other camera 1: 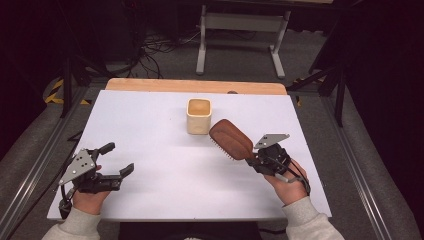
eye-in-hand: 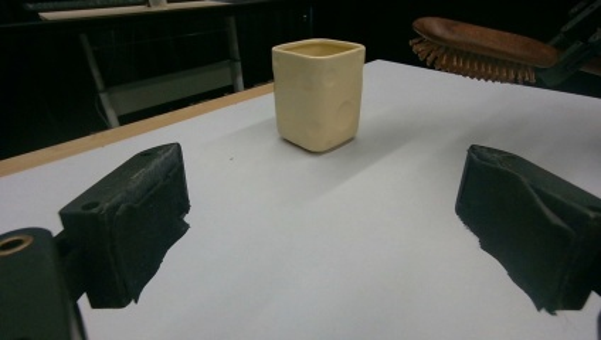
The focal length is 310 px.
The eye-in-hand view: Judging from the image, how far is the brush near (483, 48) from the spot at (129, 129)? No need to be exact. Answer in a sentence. As the crow flies, the brush near (483, 48) to the spot at (129, 129) is 48 cm.
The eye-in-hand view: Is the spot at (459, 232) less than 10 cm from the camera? no
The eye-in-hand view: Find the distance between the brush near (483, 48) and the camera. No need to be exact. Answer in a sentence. Looking through the camera, the brush near (483, 48) is about 29 cm away.
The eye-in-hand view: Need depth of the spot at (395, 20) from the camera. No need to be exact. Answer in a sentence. The spot at (395, 20) has a depth from the camera of 102 cm.
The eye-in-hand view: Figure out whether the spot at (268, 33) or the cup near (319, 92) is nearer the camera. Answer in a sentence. Depth-wise, of the cup near (319, 92) and the spot at (268, 33), the nearer is the cup near (319, 92).
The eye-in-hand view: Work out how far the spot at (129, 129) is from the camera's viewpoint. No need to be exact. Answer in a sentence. The camera sees the spot at (129, 129) at a depth of 47 cm.
